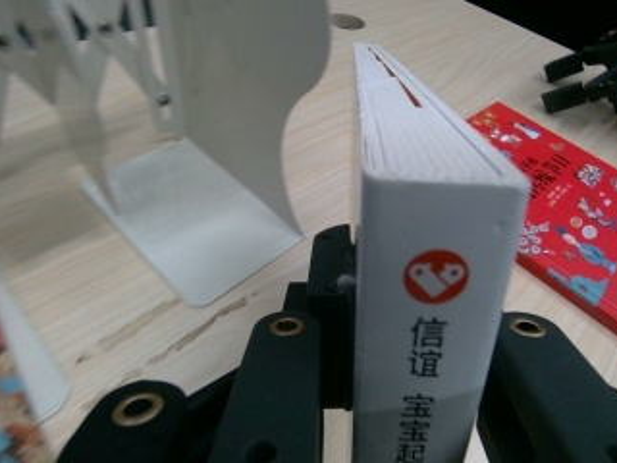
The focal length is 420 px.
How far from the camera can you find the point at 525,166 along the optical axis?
34.7 cm

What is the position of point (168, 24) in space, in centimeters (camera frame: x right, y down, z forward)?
(-8.7, -13.1, 26.9)

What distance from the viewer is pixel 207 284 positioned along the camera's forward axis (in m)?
0.251

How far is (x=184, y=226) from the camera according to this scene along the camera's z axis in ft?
0.912

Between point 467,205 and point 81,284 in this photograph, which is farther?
point 81,284

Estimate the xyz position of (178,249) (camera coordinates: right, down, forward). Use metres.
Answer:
(-0.080, 0.011, 0.266)

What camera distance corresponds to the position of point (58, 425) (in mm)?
195

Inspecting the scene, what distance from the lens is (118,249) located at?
26.2cm

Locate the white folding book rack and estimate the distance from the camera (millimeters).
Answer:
[197,145], 333 millimeters

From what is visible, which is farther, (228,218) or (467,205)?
(228,218)

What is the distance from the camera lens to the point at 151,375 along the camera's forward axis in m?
0.213

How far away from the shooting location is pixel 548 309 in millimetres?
262

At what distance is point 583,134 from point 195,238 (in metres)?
0.406

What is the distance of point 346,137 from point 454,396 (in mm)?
323

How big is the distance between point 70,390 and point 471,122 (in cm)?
36.9

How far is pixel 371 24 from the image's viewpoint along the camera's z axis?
545 mm

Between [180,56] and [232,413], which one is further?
[180,56]

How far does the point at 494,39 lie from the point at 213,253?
52.3cm
